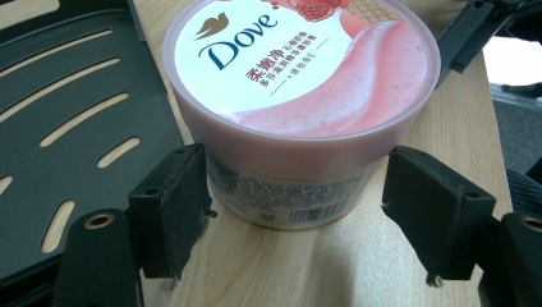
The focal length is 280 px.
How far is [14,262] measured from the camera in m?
0.123

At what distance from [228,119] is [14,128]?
172 mm

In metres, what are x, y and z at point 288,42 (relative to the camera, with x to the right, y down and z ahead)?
(0.005, -0.034, 0.085)

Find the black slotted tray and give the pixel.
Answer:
[69,128]

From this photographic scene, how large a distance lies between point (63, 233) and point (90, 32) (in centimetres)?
16.7

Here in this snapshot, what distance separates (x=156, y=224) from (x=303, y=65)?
0.058 meters

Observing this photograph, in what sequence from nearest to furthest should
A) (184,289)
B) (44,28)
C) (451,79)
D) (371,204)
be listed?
(184,289)
(371,204)
(451,79)
(44,28)

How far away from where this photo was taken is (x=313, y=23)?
0.294ft

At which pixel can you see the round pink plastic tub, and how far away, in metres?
(301, 120), 0.070 metres

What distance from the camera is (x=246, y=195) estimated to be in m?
0.095

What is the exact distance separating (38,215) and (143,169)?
0.052 m

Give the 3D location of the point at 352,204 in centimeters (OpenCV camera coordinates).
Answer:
(3.8, 2.3, 12.9)

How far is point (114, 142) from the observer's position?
16.0 cm

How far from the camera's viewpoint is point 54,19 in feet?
0.716

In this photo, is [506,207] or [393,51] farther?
[506,207]

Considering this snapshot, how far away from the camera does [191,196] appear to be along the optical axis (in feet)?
0.263

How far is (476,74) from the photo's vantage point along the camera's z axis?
0.196 meters

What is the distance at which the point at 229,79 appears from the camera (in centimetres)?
7.7

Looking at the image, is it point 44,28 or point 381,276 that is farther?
point 44,28
